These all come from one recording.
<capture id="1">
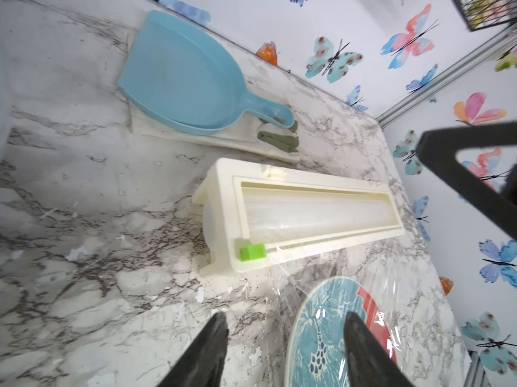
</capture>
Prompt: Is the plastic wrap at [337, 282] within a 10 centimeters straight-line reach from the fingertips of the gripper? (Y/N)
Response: N

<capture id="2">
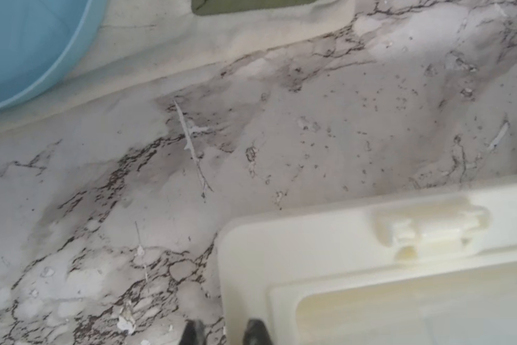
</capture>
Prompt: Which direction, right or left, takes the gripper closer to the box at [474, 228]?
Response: right

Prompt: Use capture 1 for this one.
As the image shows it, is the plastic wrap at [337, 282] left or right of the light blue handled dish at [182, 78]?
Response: right

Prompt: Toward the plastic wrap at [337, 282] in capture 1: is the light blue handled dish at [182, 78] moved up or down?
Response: down

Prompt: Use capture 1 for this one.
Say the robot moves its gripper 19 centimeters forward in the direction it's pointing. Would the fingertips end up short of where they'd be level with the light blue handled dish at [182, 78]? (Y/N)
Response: Y

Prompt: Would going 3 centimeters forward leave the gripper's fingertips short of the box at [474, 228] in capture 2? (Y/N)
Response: N

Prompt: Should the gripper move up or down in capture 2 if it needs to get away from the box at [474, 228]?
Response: down

